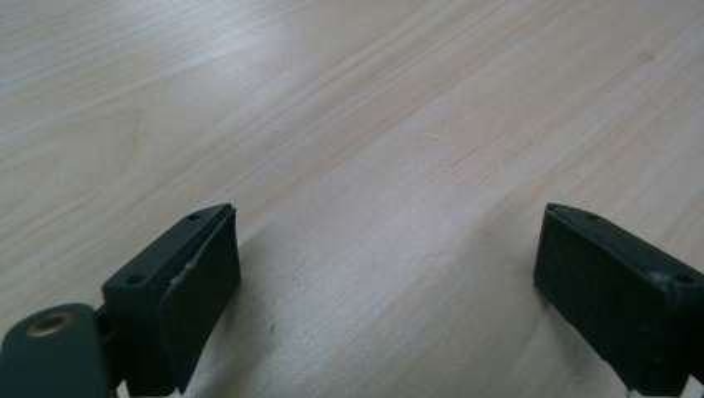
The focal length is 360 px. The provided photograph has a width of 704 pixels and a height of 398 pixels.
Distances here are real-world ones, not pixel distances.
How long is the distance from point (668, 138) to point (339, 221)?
13.0 centimetres

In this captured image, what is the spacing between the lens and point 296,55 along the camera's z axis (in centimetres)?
15.2

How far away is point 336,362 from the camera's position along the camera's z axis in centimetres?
10.1

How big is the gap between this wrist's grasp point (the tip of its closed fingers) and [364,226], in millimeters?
8

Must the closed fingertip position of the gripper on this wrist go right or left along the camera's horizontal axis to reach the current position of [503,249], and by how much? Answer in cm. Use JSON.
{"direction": "right", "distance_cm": 4.0}

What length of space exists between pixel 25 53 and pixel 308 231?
14.5 cm

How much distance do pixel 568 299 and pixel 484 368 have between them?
33 millimetres

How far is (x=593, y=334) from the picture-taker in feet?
0.251

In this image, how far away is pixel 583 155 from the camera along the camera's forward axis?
0.133 metres

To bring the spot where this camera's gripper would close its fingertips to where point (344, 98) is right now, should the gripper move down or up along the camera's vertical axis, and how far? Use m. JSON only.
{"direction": "up", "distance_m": 0.047}

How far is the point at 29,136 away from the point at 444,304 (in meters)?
0.158

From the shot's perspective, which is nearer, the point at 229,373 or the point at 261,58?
the point at 229,373

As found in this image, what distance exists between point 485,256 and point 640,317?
5.1 cm

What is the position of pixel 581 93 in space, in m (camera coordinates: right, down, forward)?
(0.094, -0.043, 0.146)

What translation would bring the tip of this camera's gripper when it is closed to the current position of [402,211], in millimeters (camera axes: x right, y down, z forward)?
(7, -3, 8)

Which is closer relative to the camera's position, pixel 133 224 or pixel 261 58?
pixel 133 224

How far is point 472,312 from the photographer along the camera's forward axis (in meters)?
0.107

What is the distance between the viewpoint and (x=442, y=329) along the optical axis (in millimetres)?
105

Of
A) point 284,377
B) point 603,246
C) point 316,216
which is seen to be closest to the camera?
point 603,246

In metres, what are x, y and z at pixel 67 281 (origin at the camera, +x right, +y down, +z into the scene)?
(-0.086, 0.025, 0.108)

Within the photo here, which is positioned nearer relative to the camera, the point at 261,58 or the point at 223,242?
the point at 223,242

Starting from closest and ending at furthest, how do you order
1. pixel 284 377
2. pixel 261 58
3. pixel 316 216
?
pixel 284 377 < pixel 316 216 < pixel 261 58

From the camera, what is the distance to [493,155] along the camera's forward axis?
13.2 cm

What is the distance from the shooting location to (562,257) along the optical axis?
0.084m

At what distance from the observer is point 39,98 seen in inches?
5.47

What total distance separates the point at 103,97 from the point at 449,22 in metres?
0.149

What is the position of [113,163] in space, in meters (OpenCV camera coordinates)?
(-0.085, -0.013, 0.127)
